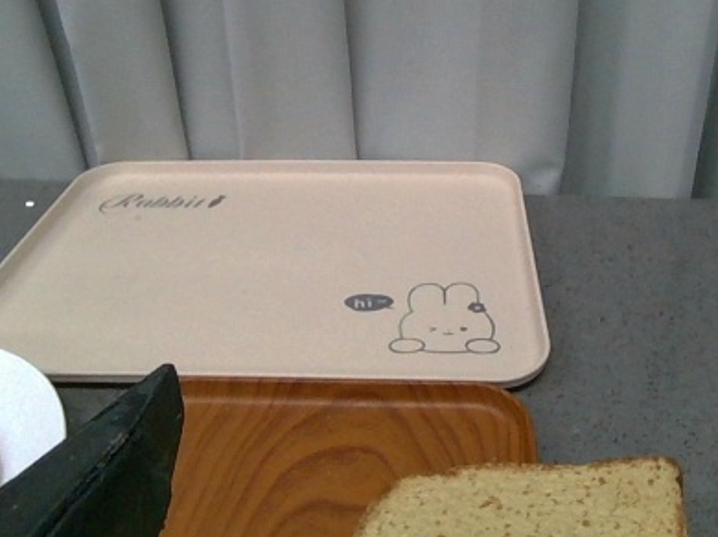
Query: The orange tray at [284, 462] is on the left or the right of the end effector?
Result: left
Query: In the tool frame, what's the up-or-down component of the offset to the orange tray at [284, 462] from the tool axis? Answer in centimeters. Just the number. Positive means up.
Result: -23.0
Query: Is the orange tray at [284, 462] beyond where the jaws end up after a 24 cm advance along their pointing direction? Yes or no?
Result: no
